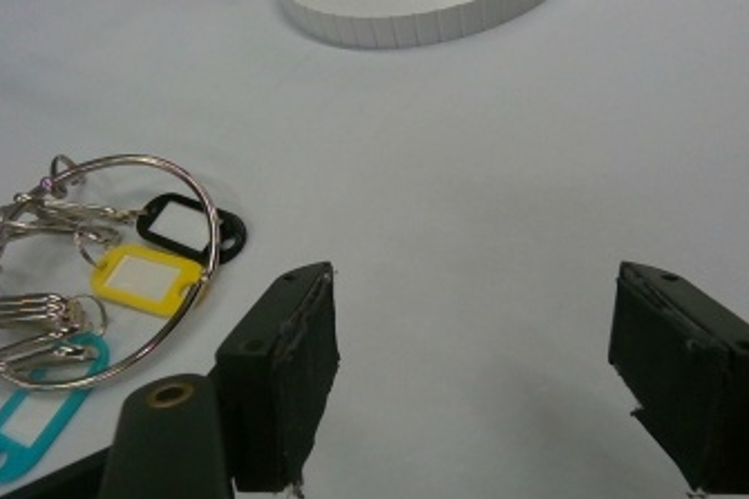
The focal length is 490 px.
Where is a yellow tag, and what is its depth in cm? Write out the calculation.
Location: (141, 278)
Endpoints: (137, 307), (152, 251)
Size in pixels = √((152 - 137)² + (307 - 251)²) = 58 px
Actual size ≈ 2.2 cm
Distance from the camera = focal length × actual size / size in pixels = 490 × 2.2 / 58 = 18.6 cm
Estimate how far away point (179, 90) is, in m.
0.24
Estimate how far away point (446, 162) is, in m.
0.19
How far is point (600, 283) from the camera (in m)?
0.15
